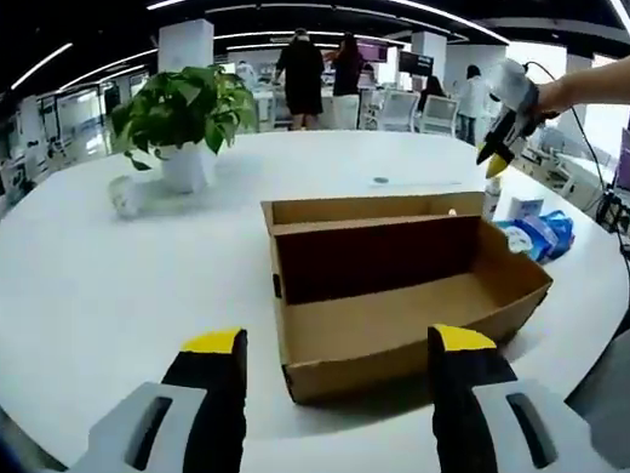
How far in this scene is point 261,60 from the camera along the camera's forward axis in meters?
5.21

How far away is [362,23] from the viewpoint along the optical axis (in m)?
4.80

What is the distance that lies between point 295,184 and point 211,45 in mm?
5832

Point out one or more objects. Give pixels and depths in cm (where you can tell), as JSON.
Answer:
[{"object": "lid", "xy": [367, 210], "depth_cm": 44.5}, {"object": "table", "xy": [101, 279]}, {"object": "potted plant", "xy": [185, 117], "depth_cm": 42.3}, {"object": "brown cardboard shoe box", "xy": [410, 292], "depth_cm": 31.5}]

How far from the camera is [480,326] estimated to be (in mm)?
177

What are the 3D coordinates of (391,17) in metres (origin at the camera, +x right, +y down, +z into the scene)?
(1.630, -4.976, 4.064)

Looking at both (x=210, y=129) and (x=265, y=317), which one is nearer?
(x=265, y=317)

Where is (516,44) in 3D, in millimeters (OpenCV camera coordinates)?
(4325, -4166, 3034)

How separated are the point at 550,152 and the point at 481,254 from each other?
4.72 m

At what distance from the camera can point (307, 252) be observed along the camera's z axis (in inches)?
11.34

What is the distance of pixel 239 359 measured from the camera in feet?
0.31

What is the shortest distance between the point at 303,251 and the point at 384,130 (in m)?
2.73

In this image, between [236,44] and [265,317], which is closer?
[265,317]

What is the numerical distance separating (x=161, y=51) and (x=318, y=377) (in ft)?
19.39

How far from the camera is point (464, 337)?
0.300 ft

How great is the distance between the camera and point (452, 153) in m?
0.88

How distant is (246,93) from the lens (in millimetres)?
558

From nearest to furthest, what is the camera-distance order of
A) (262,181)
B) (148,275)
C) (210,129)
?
(148,275), (210,129), (262,181)
